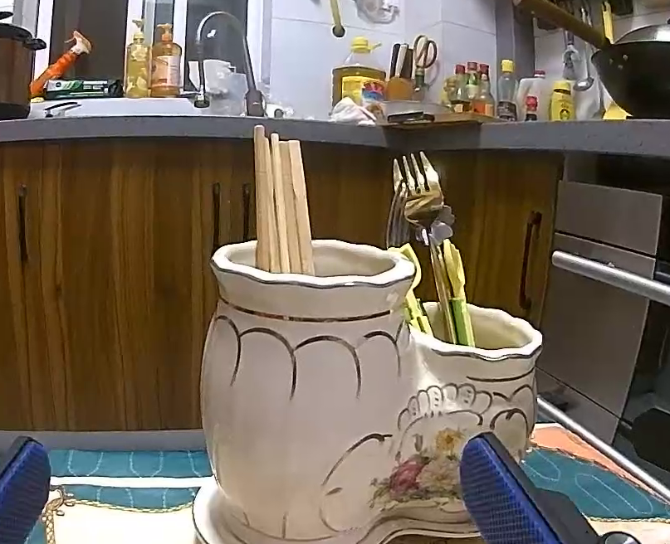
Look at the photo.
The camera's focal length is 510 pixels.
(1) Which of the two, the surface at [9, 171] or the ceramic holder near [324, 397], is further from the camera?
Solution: the surface at [9, 171]
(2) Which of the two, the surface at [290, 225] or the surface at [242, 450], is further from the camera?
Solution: the surface at [290, 225]
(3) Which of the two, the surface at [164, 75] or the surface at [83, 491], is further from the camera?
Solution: the surface at [164, 75]
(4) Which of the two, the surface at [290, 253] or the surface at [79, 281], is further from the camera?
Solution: the surface at [79, 281]
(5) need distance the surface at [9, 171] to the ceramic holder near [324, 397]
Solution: 0.970 meters
